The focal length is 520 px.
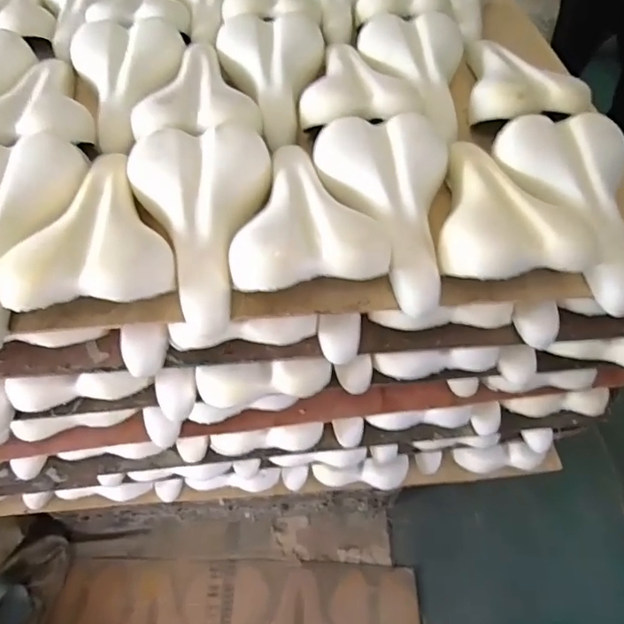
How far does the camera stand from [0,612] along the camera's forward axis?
1.068m

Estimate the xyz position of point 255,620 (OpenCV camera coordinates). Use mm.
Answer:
(-122, 668, 1175)

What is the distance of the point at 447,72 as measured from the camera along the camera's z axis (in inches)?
29.40

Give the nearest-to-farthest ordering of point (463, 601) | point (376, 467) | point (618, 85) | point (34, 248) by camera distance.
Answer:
1. point (34, 248)
2. point (376, 467)
3. point (463, 601)
4. point (618, 85)

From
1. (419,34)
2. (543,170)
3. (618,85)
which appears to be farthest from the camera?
(618,85)

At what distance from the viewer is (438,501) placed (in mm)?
1225

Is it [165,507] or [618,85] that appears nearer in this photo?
[165,507]

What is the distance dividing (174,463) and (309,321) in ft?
1.128

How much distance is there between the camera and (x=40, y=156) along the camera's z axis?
0.592 metres

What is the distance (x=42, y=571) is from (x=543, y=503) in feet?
3.676

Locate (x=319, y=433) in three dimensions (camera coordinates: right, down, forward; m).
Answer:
(0.012, 0.175, 0.766)

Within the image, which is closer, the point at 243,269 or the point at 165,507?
the point at 243,269

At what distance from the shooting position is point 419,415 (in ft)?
2.464

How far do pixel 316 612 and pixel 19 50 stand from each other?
1.215m

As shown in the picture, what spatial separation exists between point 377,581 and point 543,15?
2.444 m

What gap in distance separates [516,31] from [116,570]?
4.652 feet

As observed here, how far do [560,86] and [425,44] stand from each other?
7.91 inches

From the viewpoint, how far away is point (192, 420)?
0.686 metres

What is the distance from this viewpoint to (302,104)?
0.671 metres

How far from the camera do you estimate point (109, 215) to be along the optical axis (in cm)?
53.9

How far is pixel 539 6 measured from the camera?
90.29 inches

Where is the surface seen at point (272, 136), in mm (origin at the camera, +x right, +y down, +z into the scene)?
(-53, -236, 688)

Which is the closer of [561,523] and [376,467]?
[376,467]
